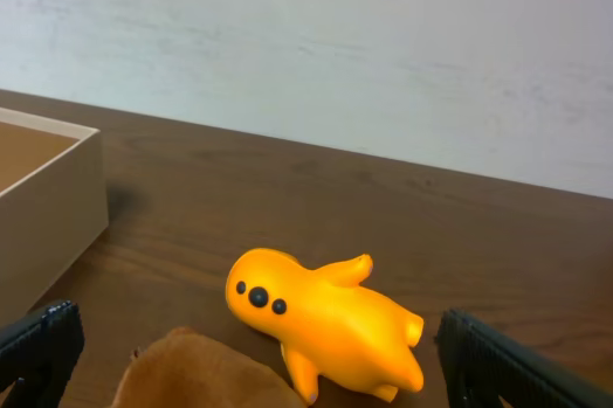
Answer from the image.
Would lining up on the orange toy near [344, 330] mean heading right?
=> yes
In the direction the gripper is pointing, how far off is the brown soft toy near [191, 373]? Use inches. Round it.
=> ~3 in
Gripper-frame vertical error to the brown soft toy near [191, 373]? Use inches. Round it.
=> down by 4 in
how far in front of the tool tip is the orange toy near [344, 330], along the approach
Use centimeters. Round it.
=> ~11 cm
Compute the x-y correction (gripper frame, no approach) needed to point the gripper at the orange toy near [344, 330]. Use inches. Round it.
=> right by 2 in, down by 4 in
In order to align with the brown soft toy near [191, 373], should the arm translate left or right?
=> left
